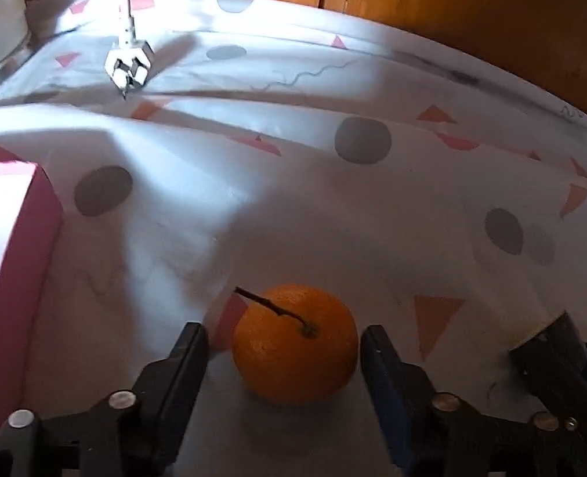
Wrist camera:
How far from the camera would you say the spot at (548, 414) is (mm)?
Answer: 66 millimetres
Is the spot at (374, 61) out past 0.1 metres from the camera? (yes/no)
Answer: yes
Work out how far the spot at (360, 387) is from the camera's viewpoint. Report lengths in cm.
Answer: 12.3 centimetres
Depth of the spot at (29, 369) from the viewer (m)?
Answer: 0.099 metres
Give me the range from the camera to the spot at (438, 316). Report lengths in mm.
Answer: 147 millimetres
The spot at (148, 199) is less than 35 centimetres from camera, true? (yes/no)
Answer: yes
